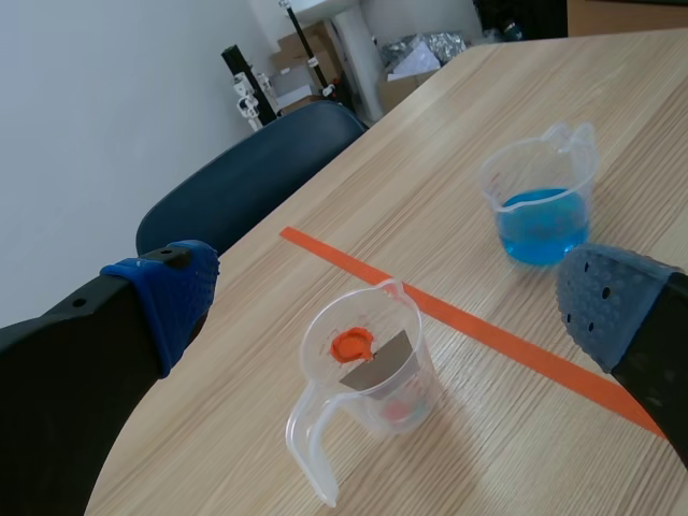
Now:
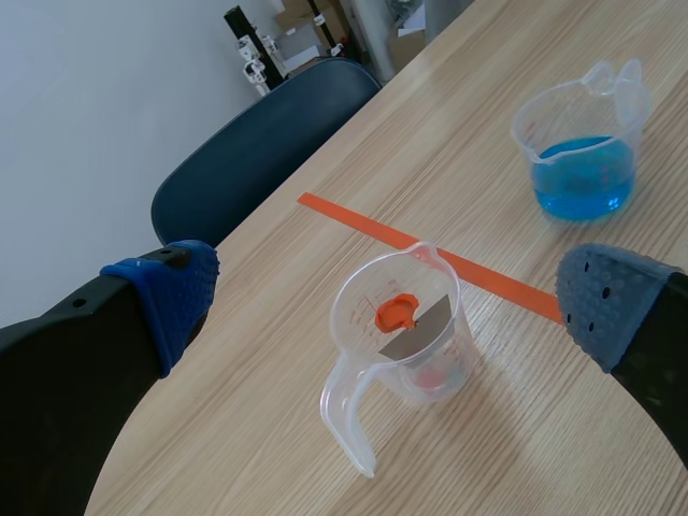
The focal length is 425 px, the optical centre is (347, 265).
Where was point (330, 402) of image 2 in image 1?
[295, 430]
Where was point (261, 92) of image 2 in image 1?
[254, 127]
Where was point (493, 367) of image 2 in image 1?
[455, 401]
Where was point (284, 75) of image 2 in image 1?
[276, 111]
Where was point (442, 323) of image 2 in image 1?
[403, 356]
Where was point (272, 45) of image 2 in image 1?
[266, 83]
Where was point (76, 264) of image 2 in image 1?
[56, 287]
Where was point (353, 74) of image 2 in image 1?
[339, 117]
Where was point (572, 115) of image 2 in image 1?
[534, 168]
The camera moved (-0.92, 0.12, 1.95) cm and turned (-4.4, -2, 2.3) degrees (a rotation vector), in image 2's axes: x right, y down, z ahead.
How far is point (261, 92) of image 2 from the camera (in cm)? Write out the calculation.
In image 1: (254, 127)
Lens distortion: small
Corrected for the turn = (254, 127) rotated by (4.4, 2, -2.3) degrees = (261, 95)
Disparity in y = 95 - 92 = 3 px, too small to triangulate
Depth by eye ≈ 174.7 cm
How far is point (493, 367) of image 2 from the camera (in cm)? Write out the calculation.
In image 1: (455, 401)
Lens distortion: small
Corrected for the turn = (455, 401) rotated by (4.4, 2, -2.3) degrees = (473, 362)
Disparity in x = 473 - 493 = -20 px
Pixels from centre = 473 - 347 = 126 px
Depth = (focal length × move right - pixels from centre × move ahead) / disparity = (425 × (-0.92) - 126 × 1.95) / (-20) = (-391 - 245.7) / (-20) = -636.7 / (-20) = 31.8 cm
